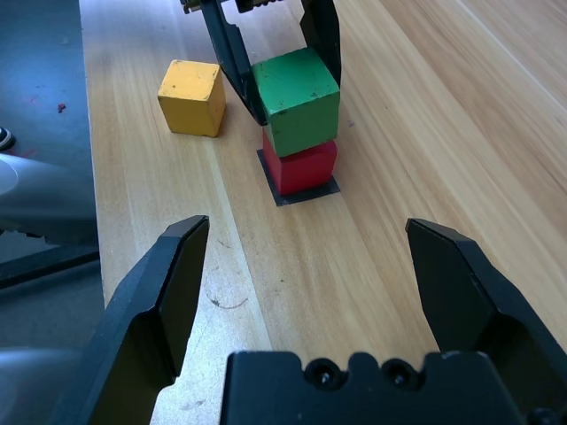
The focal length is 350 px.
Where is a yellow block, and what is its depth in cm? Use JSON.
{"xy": [192, 96], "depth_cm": 24.9}
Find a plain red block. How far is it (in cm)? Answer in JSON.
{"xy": [301, 168], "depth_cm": 23.3}
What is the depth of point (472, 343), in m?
0.09
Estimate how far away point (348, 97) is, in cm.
30.7
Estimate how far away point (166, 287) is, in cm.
8.5
